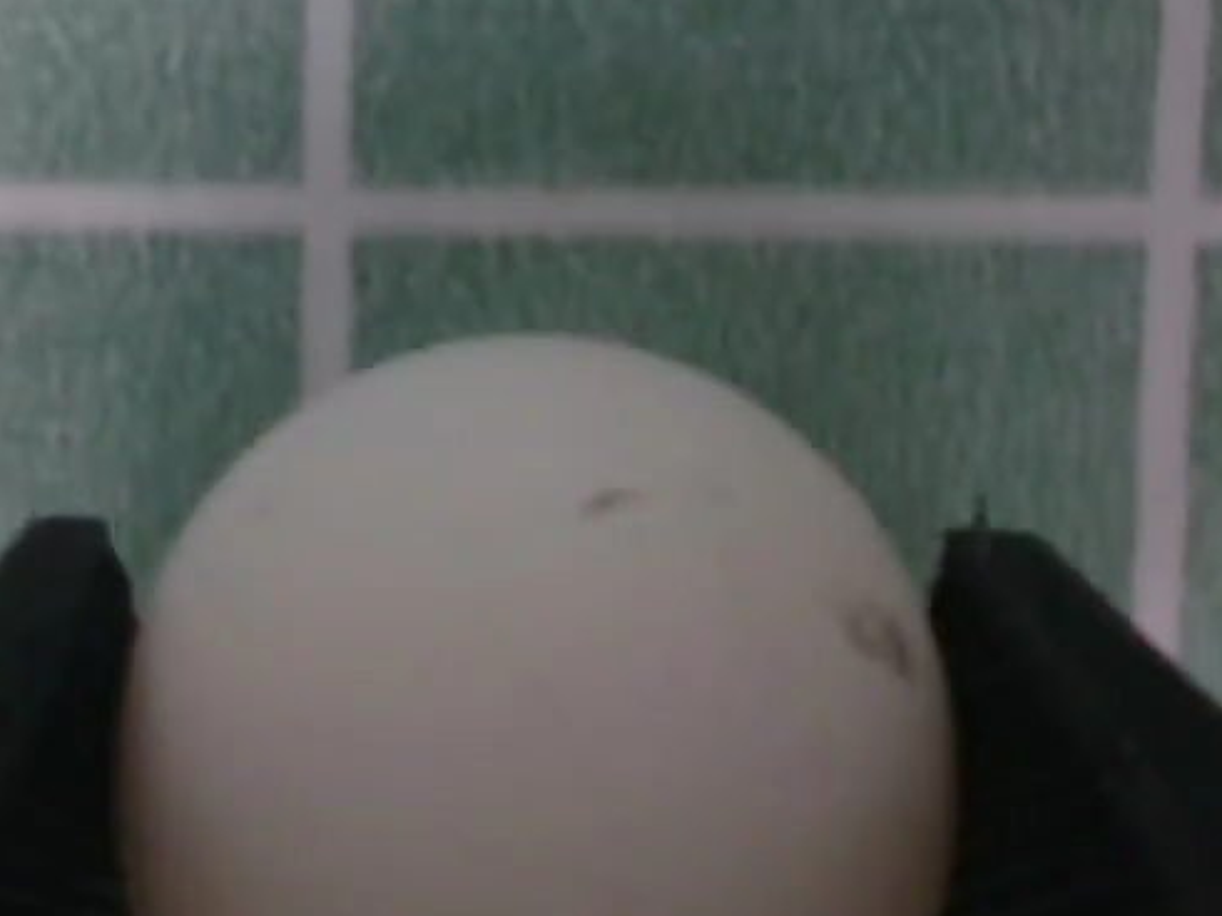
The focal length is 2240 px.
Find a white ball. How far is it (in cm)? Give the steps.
Pixel: (533, 735)
Opposite edges: (133, 672), (939, 672)
Size in pixels = 939 - 133 = 806 px
Actual size ~ 3.8 cm
Depth = focal length * actual size / size in pixels = 2240 * 3.8 / 806 = 10.6 cm
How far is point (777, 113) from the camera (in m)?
0.142
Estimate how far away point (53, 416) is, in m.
0.144
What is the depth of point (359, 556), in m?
0.102
